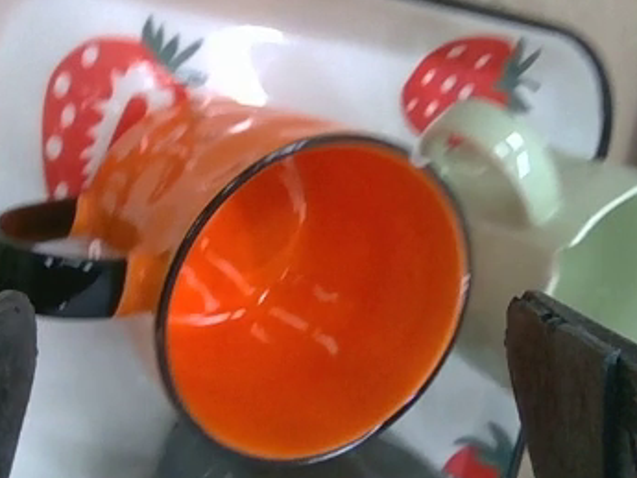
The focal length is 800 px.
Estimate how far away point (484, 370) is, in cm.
27.1
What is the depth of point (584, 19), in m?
0.329
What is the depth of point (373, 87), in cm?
28.8
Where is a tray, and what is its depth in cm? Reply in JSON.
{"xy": [336, 45], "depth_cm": 27.6}
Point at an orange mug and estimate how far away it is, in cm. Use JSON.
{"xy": [272, 220], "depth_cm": 27.6}
